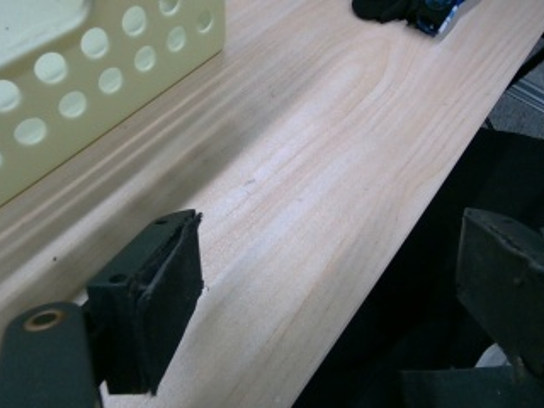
- Distance of point (141, 121) from the lens?
- 15.1 cm
- What's the camera's distance to point (454, 50)?
- 18.4 cm
- Point (454, 50) and point (532, 277): distance?
- 15.9 cm
- Does the camera see point (492, 266) at a greater distance than point (296, 303)? Return a boolean.
- False
- Depth-wise, which is further back, point (238, 255) or point (463, 56)?
- Point (463, 56)
- Quick one: depth of point (532, 277)?
- 6.5 cm
